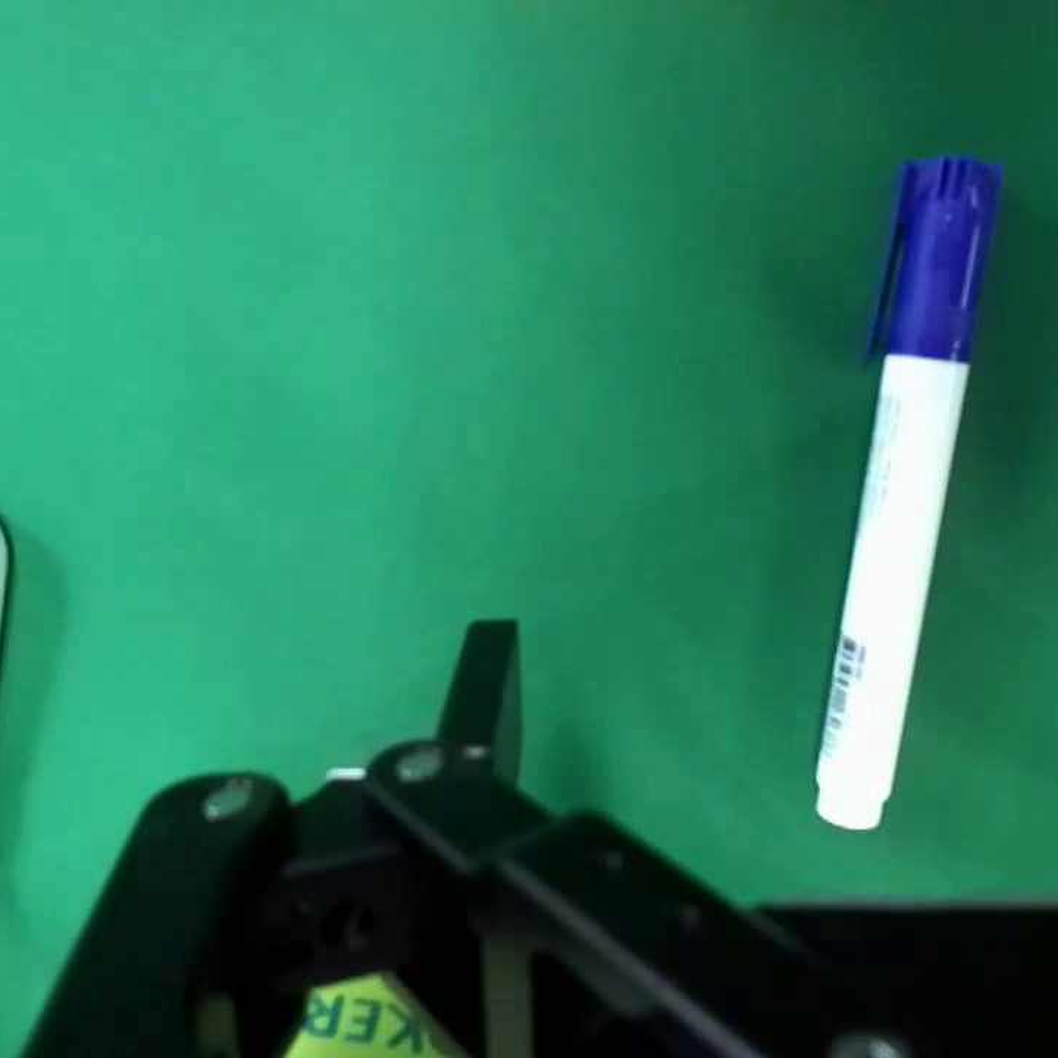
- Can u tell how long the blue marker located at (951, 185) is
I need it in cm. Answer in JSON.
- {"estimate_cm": 13}
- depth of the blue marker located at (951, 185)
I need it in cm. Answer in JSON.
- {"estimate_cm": 20}
